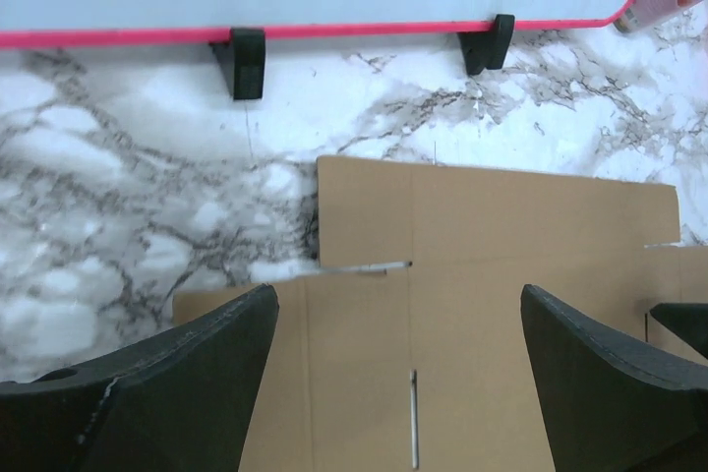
Prompt: Left or right: which way does the whiteboard at (27, 27) travel to reach the cardboard at (493, 230) in this shot?
Response: Right

Prompt: Relative to where the whiteboard at (27, 27) is in the frame, is the cardboard at (493, 230) up or down?
Response: Down

Prompt: Benchmarked against the cardboard at (493, 230), is the whiteboard at (27, 27) farther or closer from the viewer's standpoint?
Response: Closer

